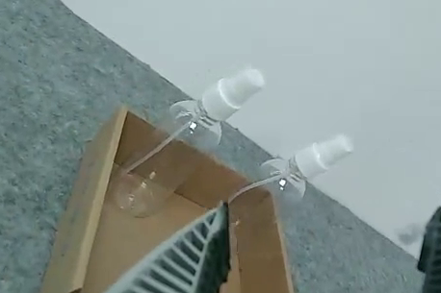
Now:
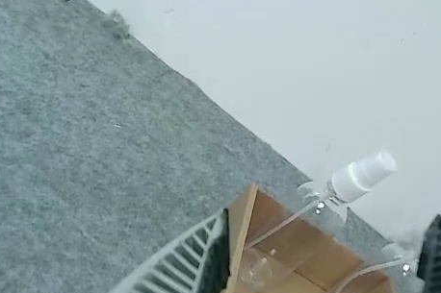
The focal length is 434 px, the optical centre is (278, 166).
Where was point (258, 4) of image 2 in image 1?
out of view
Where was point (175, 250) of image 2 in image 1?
on the gripper
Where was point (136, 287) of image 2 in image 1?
on the gripper
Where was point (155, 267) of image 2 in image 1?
on the gripper
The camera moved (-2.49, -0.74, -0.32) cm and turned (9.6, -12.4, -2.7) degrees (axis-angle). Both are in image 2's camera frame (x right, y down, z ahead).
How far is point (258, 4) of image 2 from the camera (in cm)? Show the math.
Match in image 1: out of view, so can't triangulate
Estimated depth ≈ 51.8 cm
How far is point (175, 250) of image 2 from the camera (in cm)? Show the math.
Match in image 1: it moves with the camera, so can't triangulate
Estimated depth ≈ 10.5 cm
